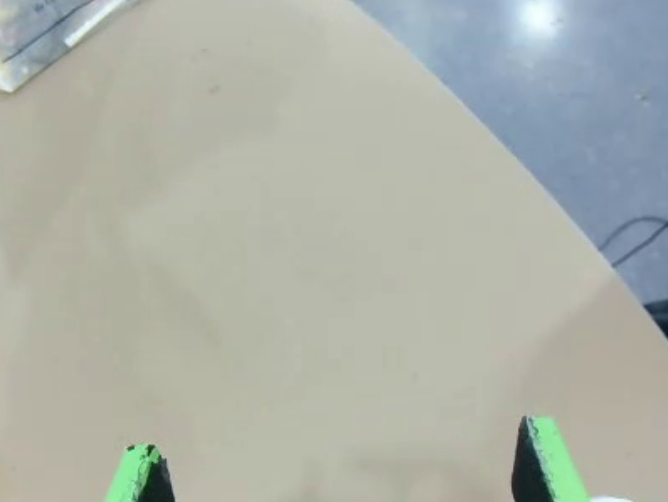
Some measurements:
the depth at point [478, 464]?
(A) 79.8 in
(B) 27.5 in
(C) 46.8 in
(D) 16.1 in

D

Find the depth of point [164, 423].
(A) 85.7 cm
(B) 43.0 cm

B

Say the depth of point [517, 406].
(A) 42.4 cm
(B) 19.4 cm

A

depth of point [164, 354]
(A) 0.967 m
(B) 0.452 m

B

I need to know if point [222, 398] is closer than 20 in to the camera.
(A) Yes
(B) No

A

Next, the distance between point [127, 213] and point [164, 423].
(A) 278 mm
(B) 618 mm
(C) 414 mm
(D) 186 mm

D

